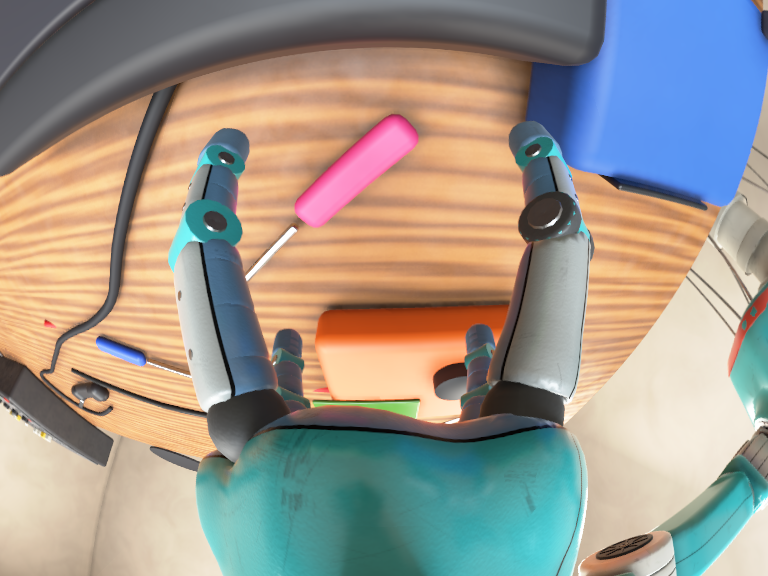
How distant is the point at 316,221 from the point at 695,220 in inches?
17.55

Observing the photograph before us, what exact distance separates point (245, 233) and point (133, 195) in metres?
0.120

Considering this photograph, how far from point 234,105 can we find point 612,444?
2.225m

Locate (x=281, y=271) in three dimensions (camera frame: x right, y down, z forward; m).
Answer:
(-0.098, -0.016, 0.280)

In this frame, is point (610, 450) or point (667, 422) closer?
point (667, 422)

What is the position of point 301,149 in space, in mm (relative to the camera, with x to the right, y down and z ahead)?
(-61, -102, 203)

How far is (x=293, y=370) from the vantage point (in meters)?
0.132

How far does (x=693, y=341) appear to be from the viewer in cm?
85.4

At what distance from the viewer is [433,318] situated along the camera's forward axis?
29.2cm

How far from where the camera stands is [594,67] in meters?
0.098

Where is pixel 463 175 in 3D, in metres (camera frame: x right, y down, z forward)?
(0.062, -0.087, 0.220)

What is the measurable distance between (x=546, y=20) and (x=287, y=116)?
173 mm

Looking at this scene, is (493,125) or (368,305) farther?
(368,305)

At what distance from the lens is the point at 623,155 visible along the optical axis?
12.4 centimetres

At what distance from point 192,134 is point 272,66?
0.084 meters

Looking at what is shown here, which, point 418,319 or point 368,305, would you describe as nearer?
point 418,319

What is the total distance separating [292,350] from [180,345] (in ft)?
1.094

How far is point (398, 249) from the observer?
26.7 cm

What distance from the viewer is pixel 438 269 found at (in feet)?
0.928

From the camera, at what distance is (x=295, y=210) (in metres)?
0.220

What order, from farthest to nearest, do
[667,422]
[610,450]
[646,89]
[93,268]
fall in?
[610,450]
[667,422]
[93,268]
[646,89]

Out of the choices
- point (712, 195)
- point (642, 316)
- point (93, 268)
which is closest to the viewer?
point (712, 195)

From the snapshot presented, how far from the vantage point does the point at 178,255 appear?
5.4 centimetres
